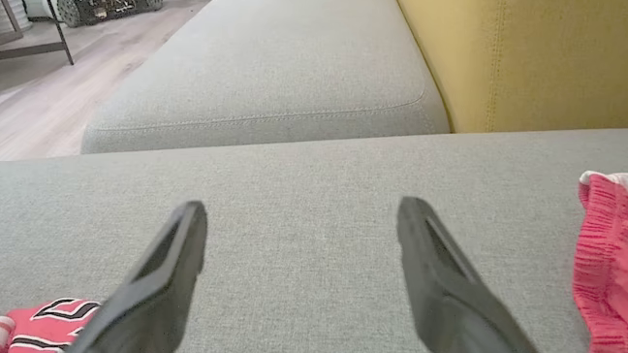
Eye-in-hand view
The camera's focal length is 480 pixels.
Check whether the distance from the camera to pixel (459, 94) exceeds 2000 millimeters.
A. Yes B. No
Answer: B. No
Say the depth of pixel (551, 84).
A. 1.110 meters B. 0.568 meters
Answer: B. 0.568 meters
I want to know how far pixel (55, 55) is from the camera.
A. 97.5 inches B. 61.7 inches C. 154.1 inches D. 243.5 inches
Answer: A. 97.5 inches
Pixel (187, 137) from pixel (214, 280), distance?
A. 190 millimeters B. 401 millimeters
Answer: B. 401 millimeters
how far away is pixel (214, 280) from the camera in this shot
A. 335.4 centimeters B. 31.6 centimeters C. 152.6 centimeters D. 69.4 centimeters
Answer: B. 31.6 centimeters
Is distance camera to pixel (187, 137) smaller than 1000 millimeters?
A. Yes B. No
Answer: A. Yes
